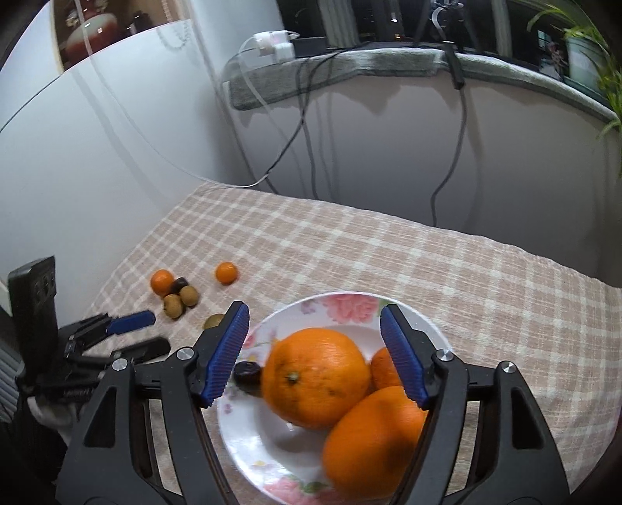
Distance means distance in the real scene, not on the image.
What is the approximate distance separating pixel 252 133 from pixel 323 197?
0.750 feet

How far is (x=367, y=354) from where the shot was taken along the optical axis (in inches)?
7.00

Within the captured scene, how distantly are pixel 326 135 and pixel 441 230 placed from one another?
28.1cm

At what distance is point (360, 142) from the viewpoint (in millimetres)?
395

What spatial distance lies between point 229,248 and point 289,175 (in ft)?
0.975

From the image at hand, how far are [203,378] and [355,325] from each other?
144 mm

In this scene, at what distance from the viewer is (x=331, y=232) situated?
295mm

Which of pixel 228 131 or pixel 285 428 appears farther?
pixel 228 131

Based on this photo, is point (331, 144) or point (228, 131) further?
point (228, 131)

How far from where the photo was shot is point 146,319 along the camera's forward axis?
196mm

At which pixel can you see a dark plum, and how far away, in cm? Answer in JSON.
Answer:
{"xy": [247, 378], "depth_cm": 15.0}

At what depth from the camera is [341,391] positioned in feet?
0.394

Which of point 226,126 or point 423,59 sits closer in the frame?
point 423,59

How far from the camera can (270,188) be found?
61.7 cm

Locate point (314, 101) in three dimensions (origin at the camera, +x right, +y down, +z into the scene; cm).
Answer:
(0.3, -26.0, 37.6)

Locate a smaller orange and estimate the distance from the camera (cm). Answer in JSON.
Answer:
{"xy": [383, 367], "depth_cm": 13.7}

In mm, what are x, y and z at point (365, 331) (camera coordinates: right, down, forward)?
(43, 70, 184)

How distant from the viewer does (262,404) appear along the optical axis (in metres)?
0.157

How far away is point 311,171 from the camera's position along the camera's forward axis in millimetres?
509
